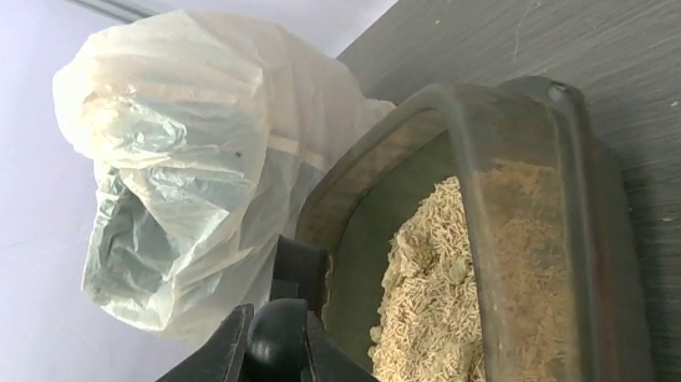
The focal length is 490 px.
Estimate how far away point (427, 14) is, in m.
0.545
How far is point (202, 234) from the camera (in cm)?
35.6
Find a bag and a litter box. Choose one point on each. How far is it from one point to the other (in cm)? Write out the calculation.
Bag: pixel (211, 118), depth ≈ 30.9 cm
Litter box: pixel (521, 128), depth ≈ 23.7 cm
Gap across the image ≈ 16.3 cm
Depth gap = 30.9 − 23.7 = 7.2 cm
Total distance = √(gap across the image² + depth gap²) = √(16.3² + 7.2²) = 17.8 cm
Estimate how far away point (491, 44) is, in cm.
41.7
